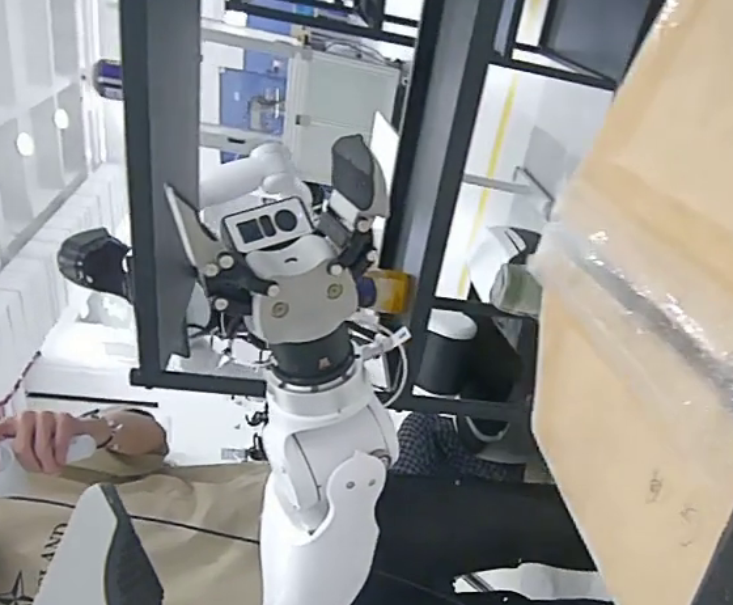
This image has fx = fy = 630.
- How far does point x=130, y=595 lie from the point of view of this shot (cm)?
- Approx. 10 centimetres
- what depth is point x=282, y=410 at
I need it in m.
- Approx. 0.49 metres
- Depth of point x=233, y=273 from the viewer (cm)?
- Approx. 42 centimetres
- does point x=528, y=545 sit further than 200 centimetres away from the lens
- No
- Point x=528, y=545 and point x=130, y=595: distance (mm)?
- Approx. 975 millimetres
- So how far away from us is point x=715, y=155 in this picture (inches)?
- Approx. 9 inches
